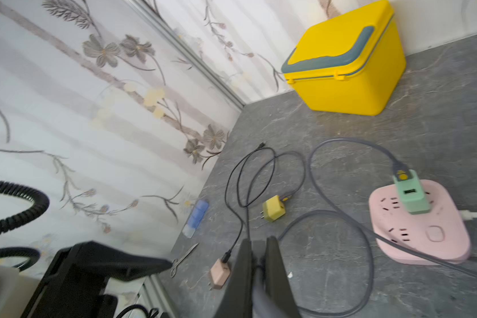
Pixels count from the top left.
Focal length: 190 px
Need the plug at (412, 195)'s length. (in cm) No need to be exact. 6cm
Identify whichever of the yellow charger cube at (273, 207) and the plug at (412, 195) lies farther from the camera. the yellow charger cube
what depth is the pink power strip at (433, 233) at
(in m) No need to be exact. 0.24m
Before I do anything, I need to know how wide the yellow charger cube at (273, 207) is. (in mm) 51mm
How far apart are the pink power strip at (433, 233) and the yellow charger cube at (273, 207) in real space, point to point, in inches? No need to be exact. 11in
